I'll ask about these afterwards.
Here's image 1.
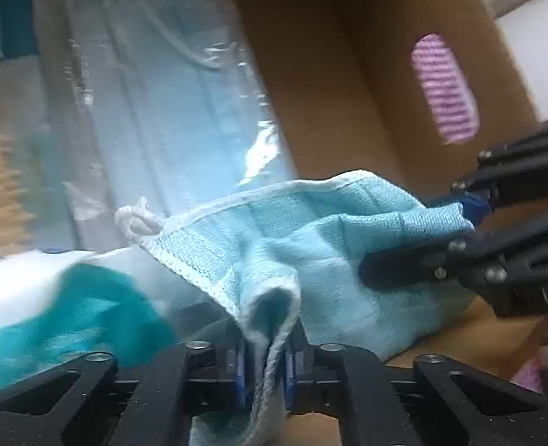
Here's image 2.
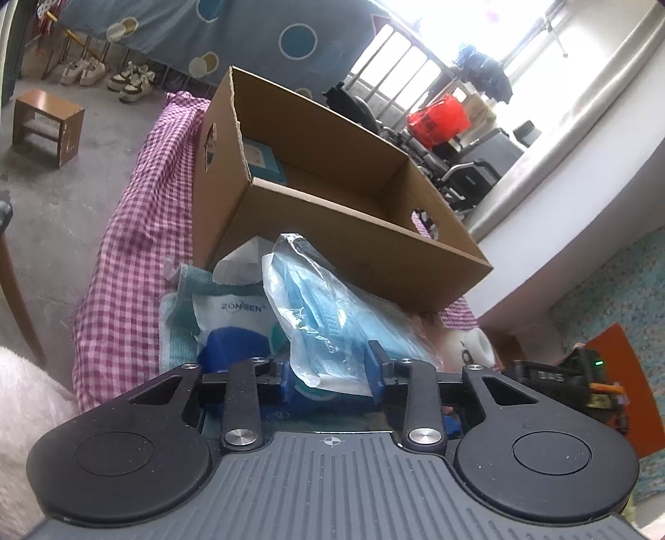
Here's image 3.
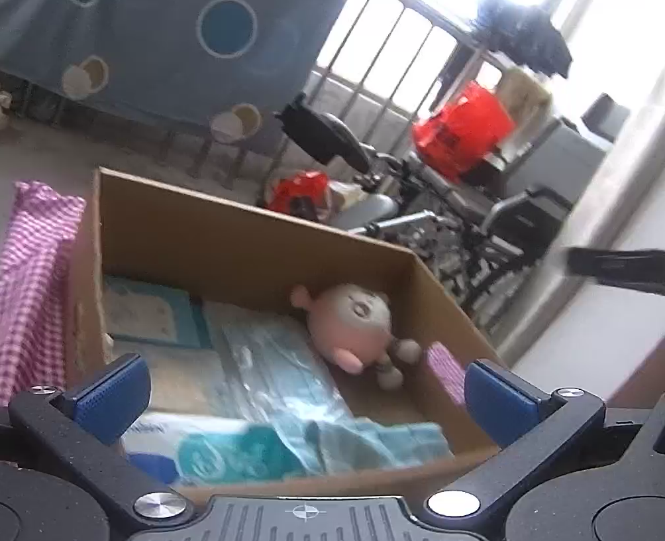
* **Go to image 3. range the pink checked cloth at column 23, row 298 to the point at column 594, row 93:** 2086 mm
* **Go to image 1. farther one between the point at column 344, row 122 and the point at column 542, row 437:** The point at column 344, row 122
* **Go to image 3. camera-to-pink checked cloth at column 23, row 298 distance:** 314 mm
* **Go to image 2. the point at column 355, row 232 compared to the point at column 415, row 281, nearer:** The point at column 355, row 232
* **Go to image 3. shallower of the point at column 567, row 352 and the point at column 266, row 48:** The point at column 567, row 352
